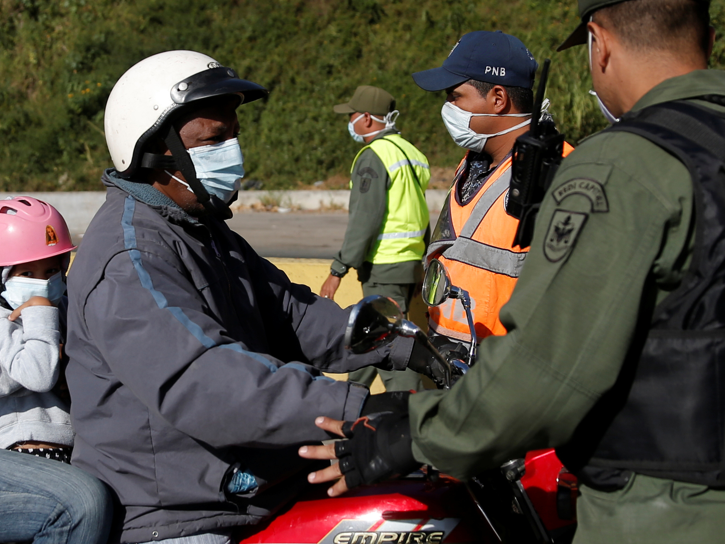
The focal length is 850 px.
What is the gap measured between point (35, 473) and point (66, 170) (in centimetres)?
2064

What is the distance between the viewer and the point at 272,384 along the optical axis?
6.37 feet

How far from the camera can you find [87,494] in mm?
2121

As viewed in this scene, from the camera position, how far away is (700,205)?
1.56 m

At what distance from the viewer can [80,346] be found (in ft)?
7.11

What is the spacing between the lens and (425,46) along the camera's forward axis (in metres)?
21.3

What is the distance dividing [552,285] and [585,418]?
29 cm

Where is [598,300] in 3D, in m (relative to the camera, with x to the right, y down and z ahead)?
(0.43, 0.05, 1.56)

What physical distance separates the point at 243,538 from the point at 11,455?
27.8 inches

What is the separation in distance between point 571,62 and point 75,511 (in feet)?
58.5

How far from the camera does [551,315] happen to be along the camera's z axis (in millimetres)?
1584

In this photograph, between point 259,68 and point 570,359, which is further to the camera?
point 259,68

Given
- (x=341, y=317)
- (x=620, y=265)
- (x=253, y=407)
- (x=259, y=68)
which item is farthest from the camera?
(x=259, y=68)

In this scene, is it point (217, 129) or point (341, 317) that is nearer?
point (217, 129)

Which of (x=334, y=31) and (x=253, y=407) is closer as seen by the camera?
(x=253, y=407)

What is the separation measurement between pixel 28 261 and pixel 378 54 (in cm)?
1992

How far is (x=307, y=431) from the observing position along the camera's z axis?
6.42 feet

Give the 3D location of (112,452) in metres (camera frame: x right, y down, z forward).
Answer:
(-0.63, 0.46, 2.13)

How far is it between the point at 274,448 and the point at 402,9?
21.6 metres

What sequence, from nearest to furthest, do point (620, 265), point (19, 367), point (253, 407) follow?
point (620, 265)
point (253, 407)
point (19, 367)

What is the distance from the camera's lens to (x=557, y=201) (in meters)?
1.64

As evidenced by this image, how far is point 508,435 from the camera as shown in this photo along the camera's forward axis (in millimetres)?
1641

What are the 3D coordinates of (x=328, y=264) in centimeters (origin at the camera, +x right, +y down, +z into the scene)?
(-26, -6, 646)
